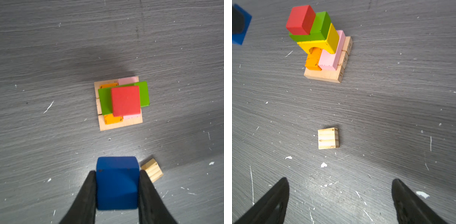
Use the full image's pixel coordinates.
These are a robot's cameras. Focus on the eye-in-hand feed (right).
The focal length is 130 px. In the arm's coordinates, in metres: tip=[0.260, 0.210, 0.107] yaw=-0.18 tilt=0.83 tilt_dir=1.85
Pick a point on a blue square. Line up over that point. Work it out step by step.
Blue square: at (242, 35)
Spot straight below the gripper: (367, 167)
Gap right in the image ≈ -0.086 m
Gap up in the image ≈ 0.127 m
Image right, in the arm's axes = (cos(yaw), sin(yaw)) = (cos(-0.18), sin(-0.18)) = (0.984, -0.179)
Image up, in the arm's axes = (-sin(yaw), cos(yaw)) = (0.179, 0.984)
Move = gap right × image right + gap up × image up = -0.086 × (0.984, -0.179) + 0.127 × (0.179, 0.984) = (-0.062, 0.140) m
Goal = tip + move = (0.260, 0.210) + (-0.062, 0.140) = (0.198, 0.350) m
Length of the move = √((-0.062)² + 0.140²) = 0.153 m
Lined up already (within 0.02 m)? 0.153 ≥ 0.02, so no
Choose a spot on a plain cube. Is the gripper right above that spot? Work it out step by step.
Plain cube: at (328, 138)
Spot straight below the gripper: (367, 167)
Gap right in the image ≈ -0.055 m
Gap up in the image ≈ 0.038 m
Image right, in the arm's axes = (cos(yaw), sin(yaw)) = (cos(-0.18), sin(-0.18)) = (0.984, -0.179)
Image up, in the arm's axes = (-sin(yaw), cos(yaw)) = (0.179, 0.984)
Move = gap right × image right + gap up × image up = -0.055 × (0.984, -0.179) + 0.038 × (0.179, 0.984) = (-0.047, 0.047) m
Goal = tip + move = (0.260, 0.210) + (-0.047, 0.047) = (0.213, 0.257) m
Length of the move = √((-0.047)² + 0.047²) = 0.066 m
Lined up (within 0.02 m)? 0.066 ≥ 0.02, so no
